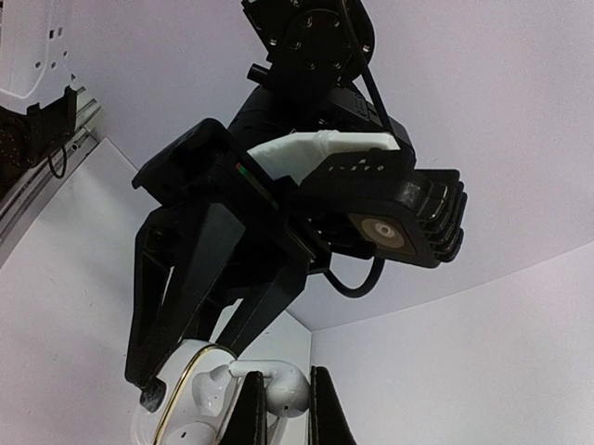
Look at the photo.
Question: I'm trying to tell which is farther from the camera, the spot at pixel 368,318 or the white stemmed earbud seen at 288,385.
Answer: spot at pixel 368,318

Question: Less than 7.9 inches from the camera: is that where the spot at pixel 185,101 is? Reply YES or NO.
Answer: NO

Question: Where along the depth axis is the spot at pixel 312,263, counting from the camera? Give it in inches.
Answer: 6.8

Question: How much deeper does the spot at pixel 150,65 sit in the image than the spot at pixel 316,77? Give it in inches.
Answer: 8.7

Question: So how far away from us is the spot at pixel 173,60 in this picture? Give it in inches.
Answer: 15.0

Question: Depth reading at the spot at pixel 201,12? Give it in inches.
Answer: 13.1

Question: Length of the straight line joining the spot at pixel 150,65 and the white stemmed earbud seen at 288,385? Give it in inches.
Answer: 17.7

